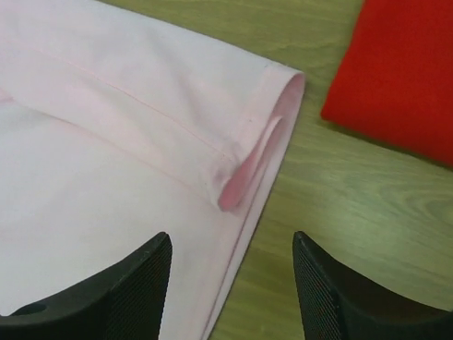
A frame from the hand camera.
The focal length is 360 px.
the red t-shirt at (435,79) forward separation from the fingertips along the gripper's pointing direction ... 8.8 cm
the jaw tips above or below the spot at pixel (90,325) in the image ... above
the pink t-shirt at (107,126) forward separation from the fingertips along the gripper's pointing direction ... 11.4 cm
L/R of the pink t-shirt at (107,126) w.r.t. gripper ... left
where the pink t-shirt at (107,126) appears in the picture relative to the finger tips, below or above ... above
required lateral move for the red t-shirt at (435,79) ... right
